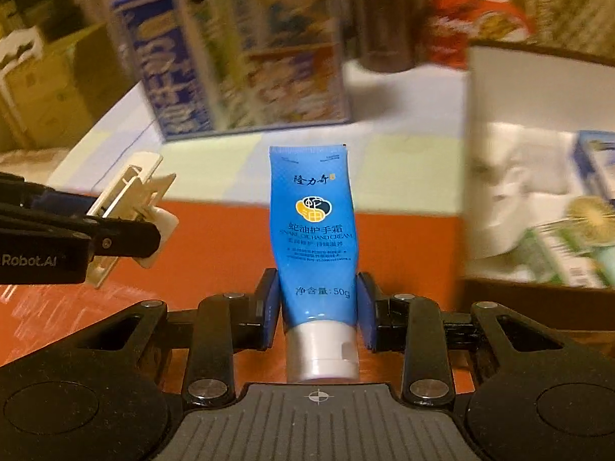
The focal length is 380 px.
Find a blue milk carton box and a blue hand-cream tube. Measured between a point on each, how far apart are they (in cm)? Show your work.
Blue milk carton box: pixel (236, 46), depth ≈ 42.4 cm
Blue hand-cream tube: pixel (314, 242), depth ≈ 14.4 cm
Gap across the image ≈ 21.3 cm
Depth gap = 42.4 - 14.4 = 28.0 cm
Total distance = √(gap across the image² + depth gap²) = √(21.3² + 28.0²) = 35.2 cm
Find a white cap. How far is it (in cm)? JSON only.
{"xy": [320, 349], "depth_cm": 11.3}
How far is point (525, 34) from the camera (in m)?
0.484
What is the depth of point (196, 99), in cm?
47.7
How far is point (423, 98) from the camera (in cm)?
52.6
